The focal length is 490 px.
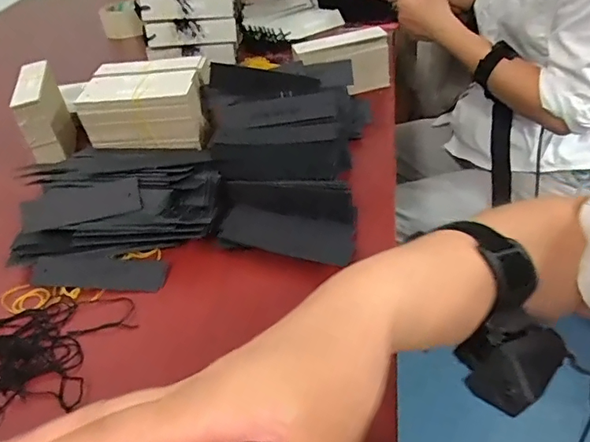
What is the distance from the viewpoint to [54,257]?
471 millimetres

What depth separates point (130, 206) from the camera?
1.543 ft

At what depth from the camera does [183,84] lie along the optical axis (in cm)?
54.7

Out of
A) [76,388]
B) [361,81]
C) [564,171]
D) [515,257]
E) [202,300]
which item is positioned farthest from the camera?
[564,171]

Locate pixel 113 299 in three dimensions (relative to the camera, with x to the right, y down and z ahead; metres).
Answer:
(-0.166, 0.072, 0.449)

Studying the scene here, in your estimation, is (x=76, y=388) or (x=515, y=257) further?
(x=76, y=388)

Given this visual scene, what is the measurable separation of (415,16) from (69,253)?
66.3 centimetres

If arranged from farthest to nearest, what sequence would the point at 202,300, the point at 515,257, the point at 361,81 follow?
the point at 361,81, the point at 202,300, the point at 515,257

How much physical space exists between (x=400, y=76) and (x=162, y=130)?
155.5 cm

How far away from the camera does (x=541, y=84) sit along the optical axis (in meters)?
0.719

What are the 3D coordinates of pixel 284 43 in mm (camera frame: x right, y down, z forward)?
(-19, -323, 894)

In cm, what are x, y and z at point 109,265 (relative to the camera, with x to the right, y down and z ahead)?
(-17.8, 4.3, 46.9)

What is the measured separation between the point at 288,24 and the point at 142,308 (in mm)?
687

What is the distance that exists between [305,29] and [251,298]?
671 millimetres

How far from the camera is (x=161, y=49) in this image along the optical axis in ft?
2.406

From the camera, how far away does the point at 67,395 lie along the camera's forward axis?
1.238 feet

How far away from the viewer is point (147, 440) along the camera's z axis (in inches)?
6.55

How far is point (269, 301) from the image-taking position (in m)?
0.413

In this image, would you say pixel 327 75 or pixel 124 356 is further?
pixel 327 75

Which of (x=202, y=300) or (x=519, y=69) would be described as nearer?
(x=202, y=300)

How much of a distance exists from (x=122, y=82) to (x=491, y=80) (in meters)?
0.540

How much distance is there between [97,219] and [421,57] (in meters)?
1.516

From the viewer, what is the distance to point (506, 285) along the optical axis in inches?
10.42
